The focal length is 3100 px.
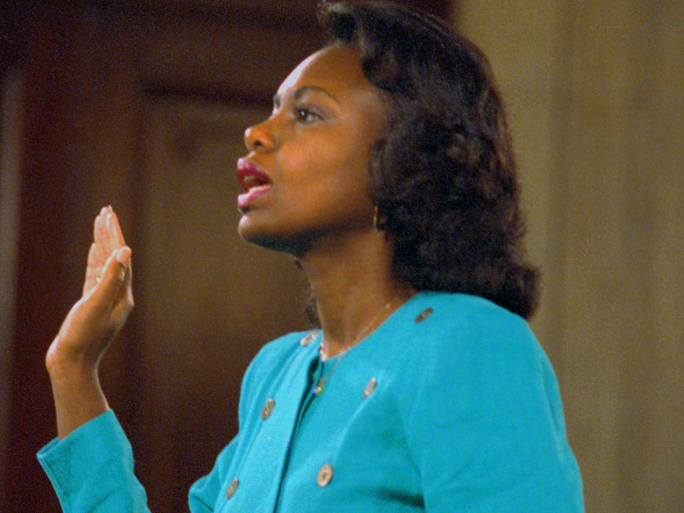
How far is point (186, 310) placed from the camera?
8.50 metres

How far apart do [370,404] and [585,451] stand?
5.73 m

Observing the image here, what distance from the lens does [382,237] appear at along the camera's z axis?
11.5 feet

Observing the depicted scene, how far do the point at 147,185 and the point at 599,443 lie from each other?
149 centimetres

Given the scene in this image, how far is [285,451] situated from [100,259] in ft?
1.78

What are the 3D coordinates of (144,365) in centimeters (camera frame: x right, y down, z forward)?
(-53, 30, 840)

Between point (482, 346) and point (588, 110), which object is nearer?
point (482, 346)

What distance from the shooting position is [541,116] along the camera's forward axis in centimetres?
883

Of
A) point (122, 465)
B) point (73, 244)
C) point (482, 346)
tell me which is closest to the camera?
point (482, 346)

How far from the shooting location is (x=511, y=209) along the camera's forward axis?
3492 millimetres

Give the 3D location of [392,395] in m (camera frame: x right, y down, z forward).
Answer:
(0.05, 0.14, 3.07)

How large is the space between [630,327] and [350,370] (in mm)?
5695

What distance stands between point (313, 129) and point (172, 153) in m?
5.03

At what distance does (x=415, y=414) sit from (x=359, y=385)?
0.24m

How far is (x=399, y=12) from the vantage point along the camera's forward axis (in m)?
3.57

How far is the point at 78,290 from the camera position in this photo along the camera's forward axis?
27.0 ft

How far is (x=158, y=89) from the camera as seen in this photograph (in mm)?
8540

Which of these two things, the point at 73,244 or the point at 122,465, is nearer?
the point at 122,465

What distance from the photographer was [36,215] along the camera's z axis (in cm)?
820

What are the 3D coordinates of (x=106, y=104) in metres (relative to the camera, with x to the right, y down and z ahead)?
(-0.64, -0.41, 8.41)

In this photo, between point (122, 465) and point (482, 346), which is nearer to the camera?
point (482, 346)

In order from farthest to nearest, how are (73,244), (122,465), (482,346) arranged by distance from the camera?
1. (73,244)
2. (122,465)
3. (482,346)

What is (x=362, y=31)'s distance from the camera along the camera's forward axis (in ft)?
11.7
